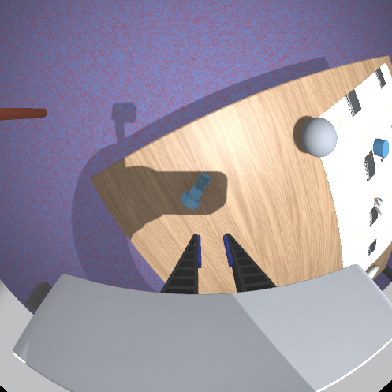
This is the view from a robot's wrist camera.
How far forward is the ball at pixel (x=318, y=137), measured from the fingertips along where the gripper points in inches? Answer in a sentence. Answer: In the pointing direction, the distance still to close between the jaws and the ball at pixel (x=318, y=137) is 3.6 inches.
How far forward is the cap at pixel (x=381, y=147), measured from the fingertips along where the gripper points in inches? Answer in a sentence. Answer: In the pointing direction, the distance still to close between the jaws and the cap at pixel (x=381, y=147) is 4.8 inches.
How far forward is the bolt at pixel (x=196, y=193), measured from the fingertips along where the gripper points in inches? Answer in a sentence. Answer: In the pointing direction, the distance still to close between the jaws and the bolt at pixel (x=196, y=193) is 4.6 inches.
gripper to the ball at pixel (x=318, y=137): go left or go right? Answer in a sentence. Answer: Relative to my fingers, the ball at pixel (x=318, y=137) is on my right.
